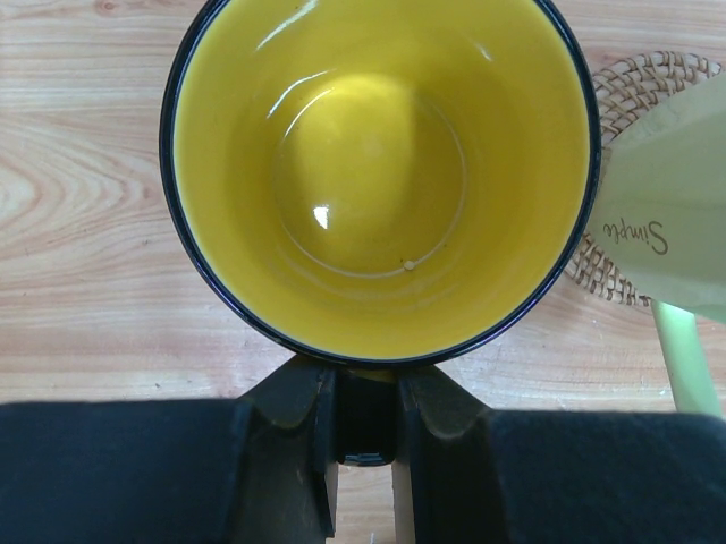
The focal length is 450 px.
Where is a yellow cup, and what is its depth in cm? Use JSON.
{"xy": [379, 163], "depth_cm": 15.0}
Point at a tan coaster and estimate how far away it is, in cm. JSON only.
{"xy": [639, 82], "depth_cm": 18.4}
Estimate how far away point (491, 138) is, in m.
0.123
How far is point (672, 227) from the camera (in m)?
0.118
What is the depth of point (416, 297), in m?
0.124
